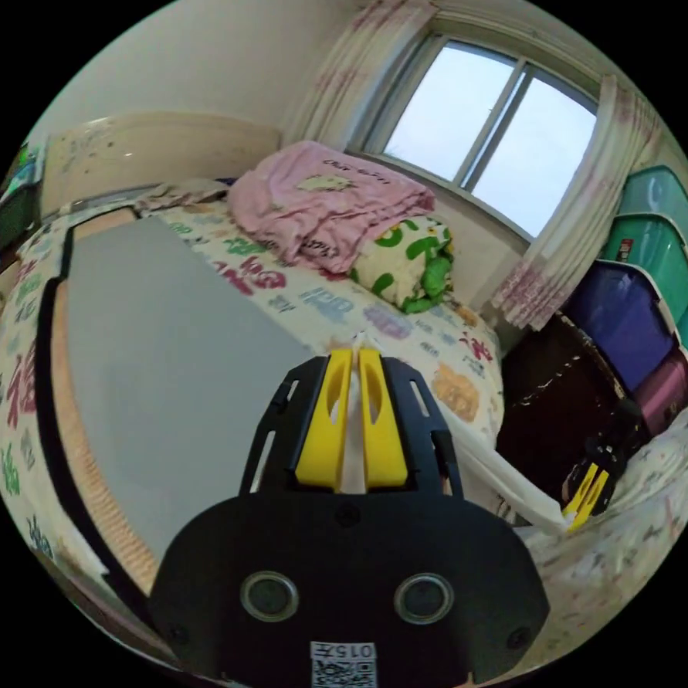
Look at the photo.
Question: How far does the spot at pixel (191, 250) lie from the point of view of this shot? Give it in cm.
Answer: 64.5 centimetres

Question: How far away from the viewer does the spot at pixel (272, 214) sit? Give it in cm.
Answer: 82.8 centimetres

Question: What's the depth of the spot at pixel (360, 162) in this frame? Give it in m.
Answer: 0.974 metres

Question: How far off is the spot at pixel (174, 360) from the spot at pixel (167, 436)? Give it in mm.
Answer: 159 millimetres

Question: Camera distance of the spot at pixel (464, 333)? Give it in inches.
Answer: 38.5 inches

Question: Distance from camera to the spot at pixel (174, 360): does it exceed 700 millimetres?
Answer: No

